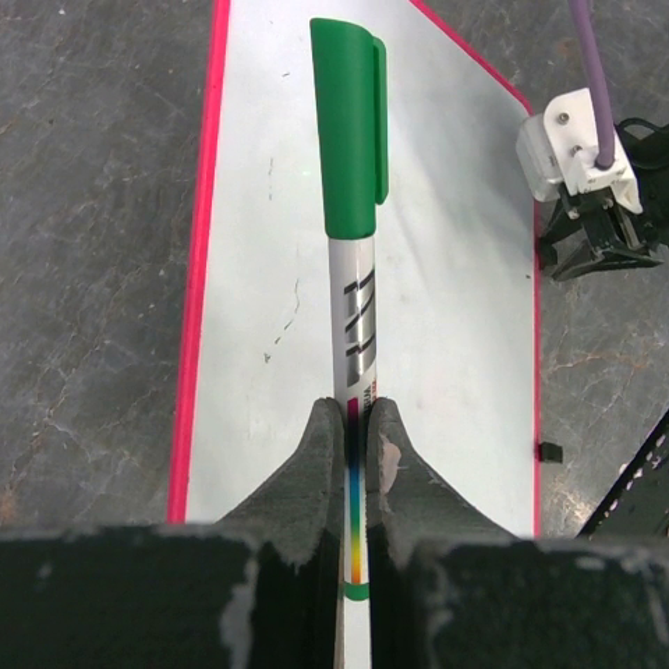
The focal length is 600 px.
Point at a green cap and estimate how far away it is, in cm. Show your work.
Pixel: (346, 49)
Edge pixels: (318, 130), (386, 125)
Size in pixels = sqrt((386 - 318)^2 + (130 - 125)^2) = 68 px
True size: about 1.4 cm
Distance from the camera = focal length * true size / size in pixels = 600 * 1.4 / 68 = 12.4 cm
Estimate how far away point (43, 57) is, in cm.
46.5
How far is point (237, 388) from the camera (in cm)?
24.1
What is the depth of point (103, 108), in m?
0.47
